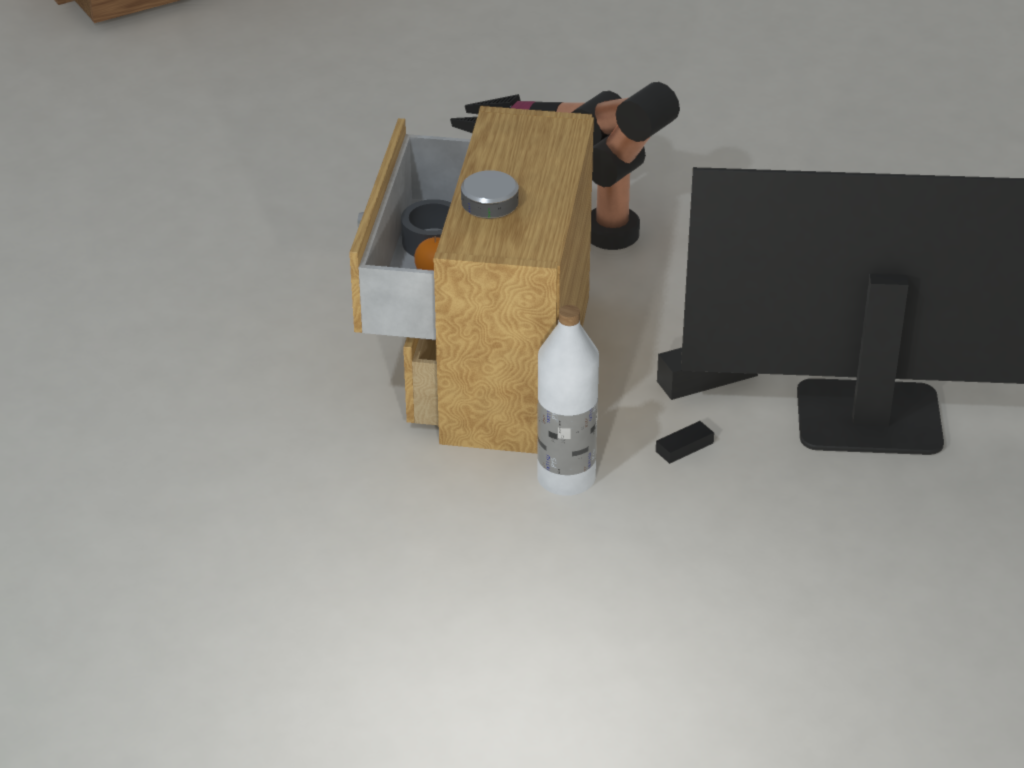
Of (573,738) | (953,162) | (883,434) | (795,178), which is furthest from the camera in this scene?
(953,162)

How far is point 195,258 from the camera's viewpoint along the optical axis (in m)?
3.693

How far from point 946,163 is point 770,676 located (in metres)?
1.358

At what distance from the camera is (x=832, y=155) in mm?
3945

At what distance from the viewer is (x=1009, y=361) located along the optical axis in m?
3.259

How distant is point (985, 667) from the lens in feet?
9.620

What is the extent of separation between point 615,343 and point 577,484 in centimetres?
37.8

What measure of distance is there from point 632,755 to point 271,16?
2082 mm

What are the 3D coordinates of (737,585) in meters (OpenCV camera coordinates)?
(0.321, 0.287, 3.059)

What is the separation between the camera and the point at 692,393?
133.76 inches

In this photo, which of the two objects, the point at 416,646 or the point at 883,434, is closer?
the point at 416,646

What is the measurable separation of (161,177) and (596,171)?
0.821 meters

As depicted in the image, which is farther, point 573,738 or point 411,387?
point 411,387

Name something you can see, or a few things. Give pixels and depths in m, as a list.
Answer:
- can (489,194): 3.152 m
- monitor (857,293): 3.199 m

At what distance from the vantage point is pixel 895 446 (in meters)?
3.282

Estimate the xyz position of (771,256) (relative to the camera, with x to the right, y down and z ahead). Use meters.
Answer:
(0.383, -0.188, 3.167)

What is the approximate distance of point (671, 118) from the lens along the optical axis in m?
3.539

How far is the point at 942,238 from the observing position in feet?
10.263
